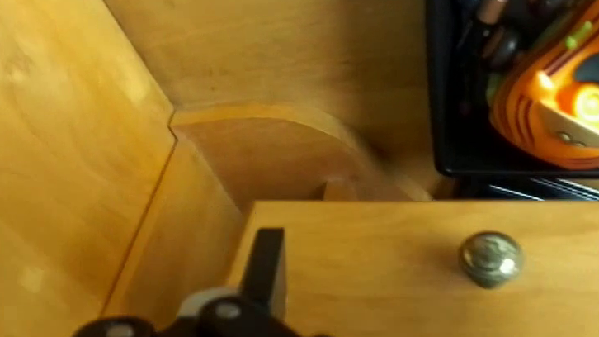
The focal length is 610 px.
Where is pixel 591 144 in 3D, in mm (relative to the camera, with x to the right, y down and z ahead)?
(145, -12, 293)

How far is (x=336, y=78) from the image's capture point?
0.39 m

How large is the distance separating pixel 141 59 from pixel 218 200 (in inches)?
4.83

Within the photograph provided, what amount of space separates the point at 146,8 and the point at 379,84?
0.495ft

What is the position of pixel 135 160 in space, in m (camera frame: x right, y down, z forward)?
(-0.104, -0.005, 0.394)

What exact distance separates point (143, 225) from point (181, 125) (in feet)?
0.25

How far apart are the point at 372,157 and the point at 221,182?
0.397 feet

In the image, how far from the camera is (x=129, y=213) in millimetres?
385

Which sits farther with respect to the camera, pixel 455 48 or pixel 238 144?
pixel 238 144

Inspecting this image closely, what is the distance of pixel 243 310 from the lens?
11.7 centimetres

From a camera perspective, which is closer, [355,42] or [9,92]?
[9,92]

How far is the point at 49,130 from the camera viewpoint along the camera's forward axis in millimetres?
331

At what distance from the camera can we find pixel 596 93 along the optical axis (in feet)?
0.95

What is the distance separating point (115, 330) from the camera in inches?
4.29

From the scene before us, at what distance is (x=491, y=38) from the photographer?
326 millimetres

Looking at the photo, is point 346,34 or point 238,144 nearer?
point 346,34

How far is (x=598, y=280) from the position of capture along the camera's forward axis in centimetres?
19.9
